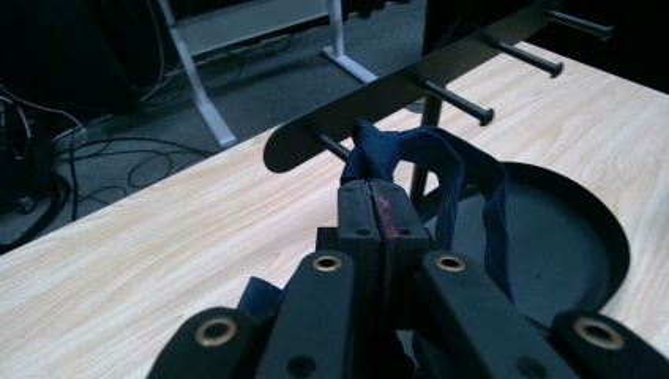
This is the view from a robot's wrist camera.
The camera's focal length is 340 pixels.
Operator: As seen in the photo, which lies farther from the camera: point (37,217) or point (89,345)?
Robot: point (37,217)
Operator: Is point (27,63) farther from the camera than point (78,251), or is it the other way around?
Robot: point (27,63)
Operator: Along the viewing direction, how far away is point (467,190)?
Robot: 14.0 inches
